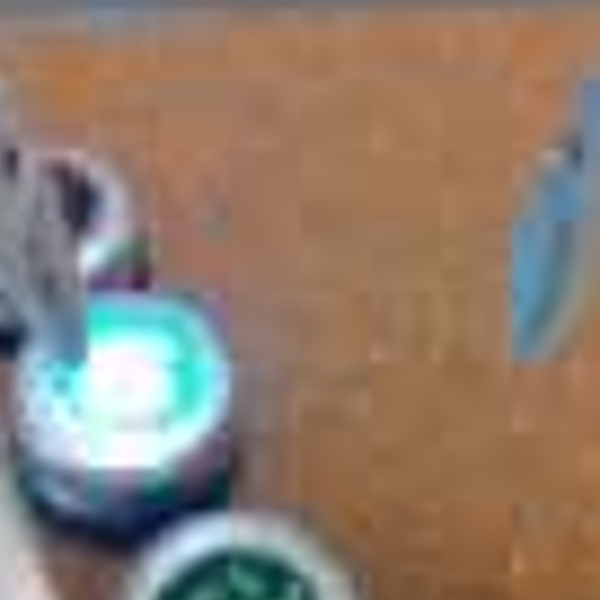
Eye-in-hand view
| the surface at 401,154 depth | 39.2 cm. |
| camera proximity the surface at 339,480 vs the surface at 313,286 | The surface at 339,480. |
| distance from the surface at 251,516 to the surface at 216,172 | 17.2 cm. |
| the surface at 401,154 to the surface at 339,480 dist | 15.7 cm. |
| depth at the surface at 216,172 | 38.1 cm. |
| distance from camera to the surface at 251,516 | 25.1 cm. |
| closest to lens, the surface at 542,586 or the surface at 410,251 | The surface at 542,586. |
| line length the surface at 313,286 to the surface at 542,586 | 13.3 cm. |
